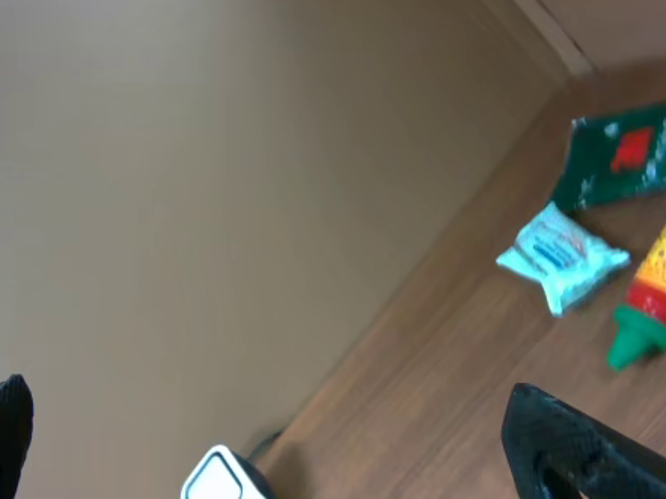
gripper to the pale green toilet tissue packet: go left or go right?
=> right
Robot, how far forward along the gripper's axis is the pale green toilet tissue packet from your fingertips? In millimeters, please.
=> 329
